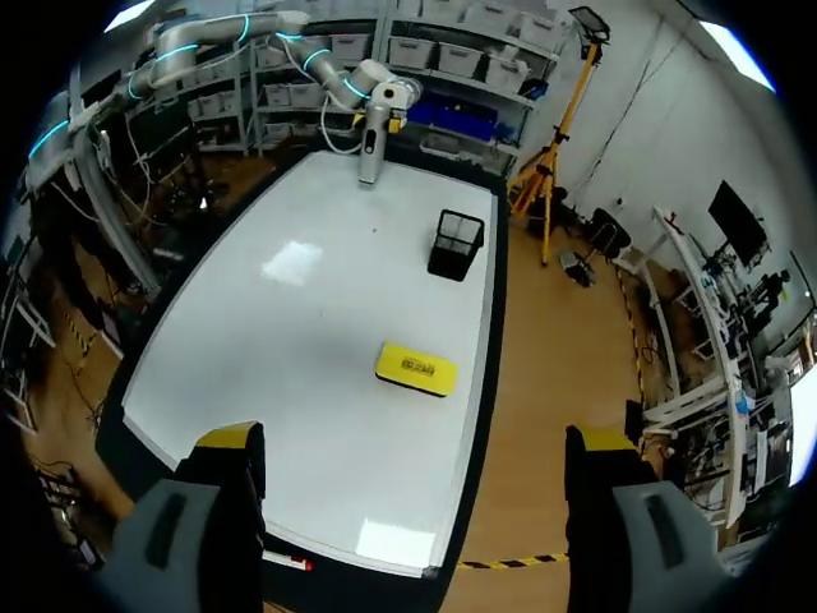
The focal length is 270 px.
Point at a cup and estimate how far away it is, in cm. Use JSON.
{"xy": [456, 243], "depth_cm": 42.2}
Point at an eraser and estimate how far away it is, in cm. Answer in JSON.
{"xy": [415, 369], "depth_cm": 36.6}
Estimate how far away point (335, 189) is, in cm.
59.8
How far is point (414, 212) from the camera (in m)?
0.589
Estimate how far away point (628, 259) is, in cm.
207.2
